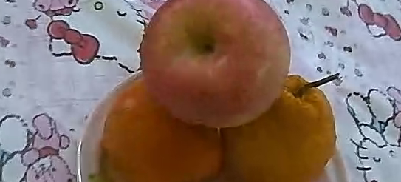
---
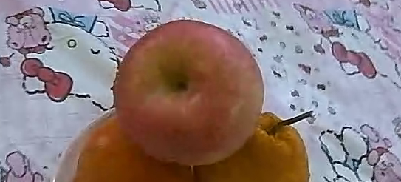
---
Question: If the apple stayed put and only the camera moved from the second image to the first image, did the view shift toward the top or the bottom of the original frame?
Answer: the bottom

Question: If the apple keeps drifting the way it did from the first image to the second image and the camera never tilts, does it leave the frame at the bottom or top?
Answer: bottom

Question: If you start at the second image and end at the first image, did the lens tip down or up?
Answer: down

